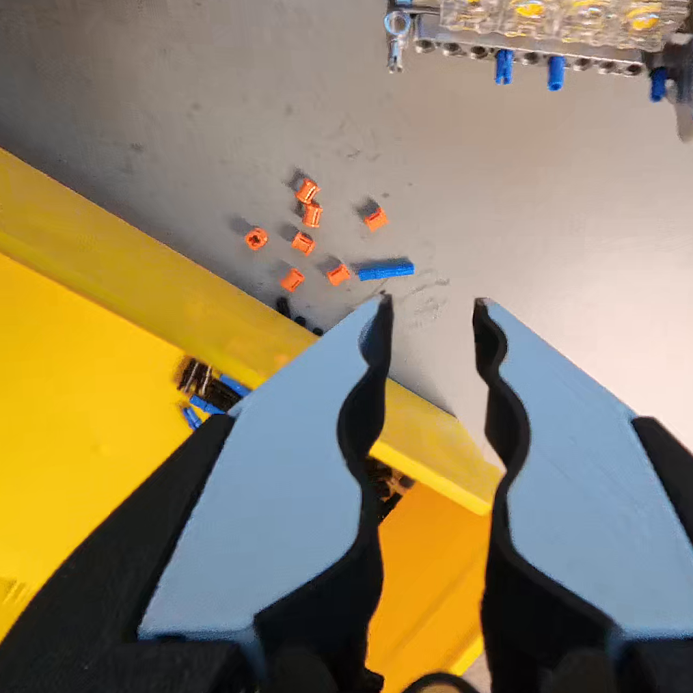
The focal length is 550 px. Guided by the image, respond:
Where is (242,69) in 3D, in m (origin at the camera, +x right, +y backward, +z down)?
(-0.034, -0.216, -0.101)

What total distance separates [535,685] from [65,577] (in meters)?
0.237

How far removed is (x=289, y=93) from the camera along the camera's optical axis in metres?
0.218

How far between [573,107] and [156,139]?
0.531 ft

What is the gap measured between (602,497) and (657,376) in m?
0.209

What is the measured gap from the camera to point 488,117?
8.33 inches

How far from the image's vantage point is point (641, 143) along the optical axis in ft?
0.681

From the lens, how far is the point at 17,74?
0.744 feet

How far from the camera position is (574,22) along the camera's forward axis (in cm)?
14.5

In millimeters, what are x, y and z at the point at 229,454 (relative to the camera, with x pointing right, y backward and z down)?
(-17, -91, 17)

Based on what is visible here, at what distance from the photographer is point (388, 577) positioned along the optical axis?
0.251 metres

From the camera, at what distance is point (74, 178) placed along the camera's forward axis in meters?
0.240

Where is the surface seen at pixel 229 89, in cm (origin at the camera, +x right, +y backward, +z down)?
(-3.9, -22.0, -9.5)

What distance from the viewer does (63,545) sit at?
0.289m

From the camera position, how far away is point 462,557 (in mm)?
206
